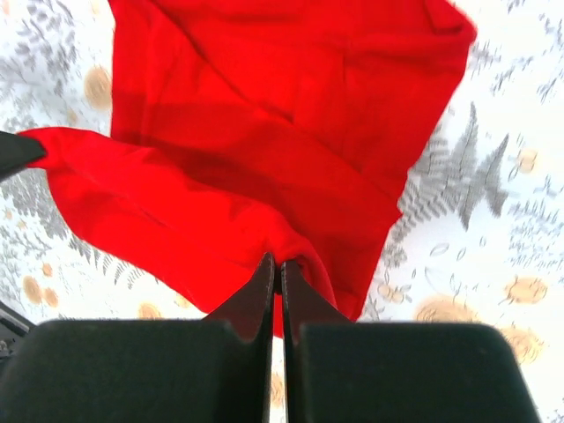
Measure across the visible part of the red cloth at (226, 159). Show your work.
Physical size ≈ 25.2 cm
Edges: (45, 159), (416, 159)
Apparent size = 416 − 45 = 371 px
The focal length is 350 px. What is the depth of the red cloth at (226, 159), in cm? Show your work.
Depth = focal length × physical size ÷ apparent size = 350 × 25.2 ÷ 371 = 23.8 cm
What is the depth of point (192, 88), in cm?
27.6
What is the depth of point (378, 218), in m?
0.234
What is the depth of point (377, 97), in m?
0.220
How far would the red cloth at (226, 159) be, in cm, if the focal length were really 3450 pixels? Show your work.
Depth = focal length × physical size ÷ apparent size = 3450 × 25.2 ÷ 371 = 234.3 cm
